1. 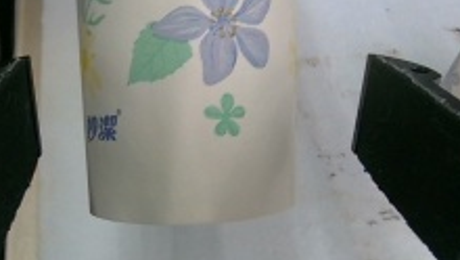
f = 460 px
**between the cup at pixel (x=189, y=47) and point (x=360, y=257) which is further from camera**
point (x=360, y=257)

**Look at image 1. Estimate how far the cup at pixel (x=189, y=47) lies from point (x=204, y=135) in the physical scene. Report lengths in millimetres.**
18

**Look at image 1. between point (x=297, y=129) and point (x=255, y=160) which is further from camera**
point (x=297, y=129)

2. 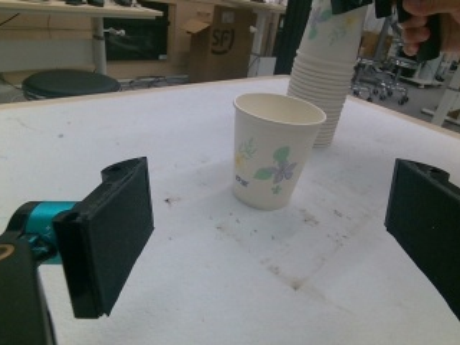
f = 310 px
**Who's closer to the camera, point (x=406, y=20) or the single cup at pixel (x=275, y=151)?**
single cup at pixel (x=275, y=151)

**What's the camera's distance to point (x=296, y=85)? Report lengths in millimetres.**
365

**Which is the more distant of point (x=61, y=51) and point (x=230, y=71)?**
point (x=230, y=71)

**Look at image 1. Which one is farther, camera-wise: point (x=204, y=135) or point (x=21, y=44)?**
point (x=21, y=44)

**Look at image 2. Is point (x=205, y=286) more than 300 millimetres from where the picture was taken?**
no

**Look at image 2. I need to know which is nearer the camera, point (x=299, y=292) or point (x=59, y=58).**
point (x=299, y=292)

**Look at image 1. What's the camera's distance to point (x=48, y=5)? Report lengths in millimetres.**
275

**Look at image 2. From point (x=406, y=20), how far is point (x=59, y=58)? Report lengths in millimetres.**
1871

